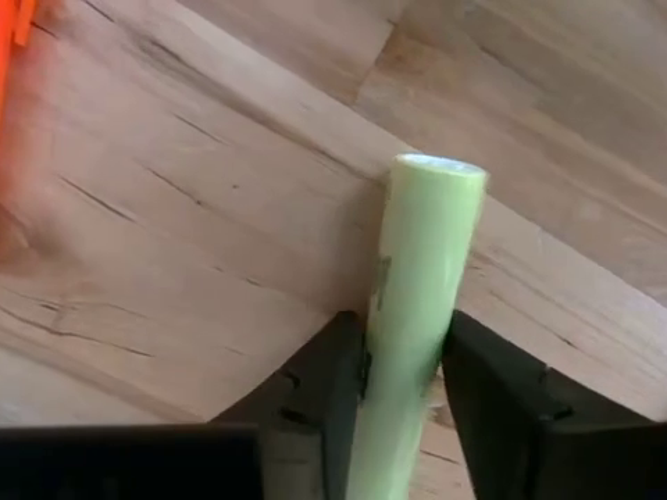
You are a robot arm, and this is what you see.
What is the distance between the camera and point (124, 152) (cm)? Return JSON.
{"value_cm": 7.9}
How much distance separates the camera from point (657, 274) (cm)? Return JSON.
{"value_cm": 8.7}
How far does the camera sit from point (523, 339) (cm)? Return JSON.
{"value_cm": 9.2}
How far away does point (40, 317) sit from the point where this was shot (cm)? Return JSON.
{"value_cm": 9.0}
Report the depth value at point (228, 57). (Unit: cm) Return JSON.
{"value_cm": 7.3}
